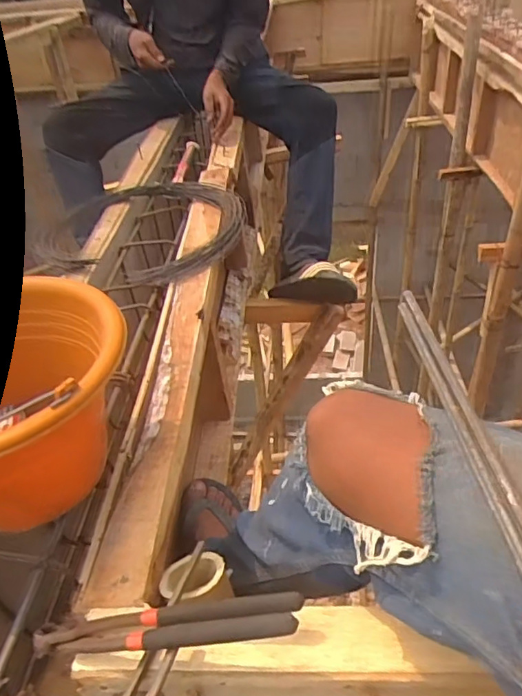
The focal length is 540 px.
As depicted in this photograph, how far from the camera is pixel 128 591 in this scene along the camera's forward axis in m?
0.481

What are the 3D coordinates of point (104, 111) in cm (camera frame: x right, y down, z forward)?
(-37.0, -55.7, 128.2)

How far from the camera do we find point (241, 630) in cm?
40.0

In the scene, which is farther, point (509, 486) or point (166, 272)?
point (166, 272)

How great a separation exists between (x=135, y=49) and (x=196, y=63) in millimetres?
195

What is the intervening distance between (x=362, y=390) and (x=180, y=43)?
117.8 cm

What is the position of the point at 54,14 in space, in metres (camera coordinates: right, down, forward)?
(-0.872, -1.406, 2.287)

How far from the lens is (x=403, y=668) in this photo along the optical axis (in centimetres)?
42.0

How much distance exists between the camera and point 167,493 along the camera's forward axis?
562 mm

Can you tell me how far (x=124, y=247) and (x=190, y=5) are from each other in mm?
707

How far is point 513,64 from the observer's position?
194.8 centimetres

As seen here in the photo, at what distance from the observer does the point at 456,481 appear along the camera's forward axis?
36.8 centimetres

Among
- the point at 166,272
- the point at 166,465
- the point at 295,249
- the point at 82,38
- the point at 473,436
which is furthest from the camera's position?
the point at 82,38

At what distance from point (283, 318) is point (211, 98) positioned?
52.9cm

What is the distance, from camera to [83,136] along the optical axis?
1290 millimetres

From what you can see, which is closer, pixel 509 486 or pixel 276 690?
pixel 509 486

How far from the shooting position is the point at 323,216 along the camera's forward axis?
1315 mm

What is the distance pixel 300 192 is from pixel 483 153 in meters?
1.504

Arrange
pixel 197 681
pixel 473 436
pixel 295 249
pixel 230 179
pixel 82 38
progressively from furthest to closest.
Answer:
pixel 82 38
pixel 295 249
pixel 230 179
pixel 197 681
pixel 473 436

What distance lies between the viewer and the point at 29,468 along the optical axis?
1.619 ft

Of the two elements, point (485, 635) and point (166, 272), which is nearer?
point (485, 635)

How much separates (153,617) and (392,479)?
228 millimetres

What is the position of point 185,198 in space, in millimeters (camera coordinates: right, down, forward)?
(-150, -296, 1077)
